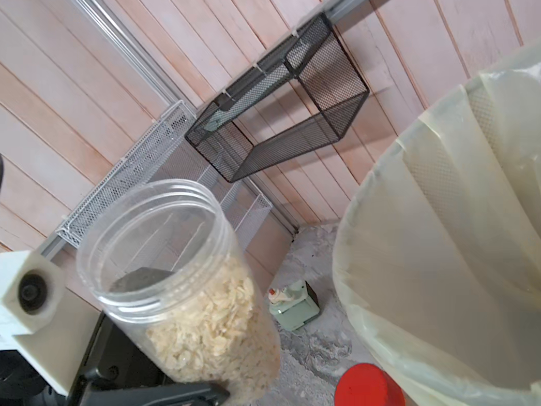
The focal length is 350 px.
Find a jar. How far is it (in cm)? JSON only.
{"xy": [216, 314], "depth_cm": 16.3}
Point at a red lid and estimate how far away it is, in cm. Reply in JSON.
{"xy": [368, 393], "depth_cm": 35.7}
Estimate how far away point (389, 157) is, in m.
0.309
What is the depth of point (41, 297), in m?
0.179
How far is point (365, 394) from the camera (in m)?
0.358
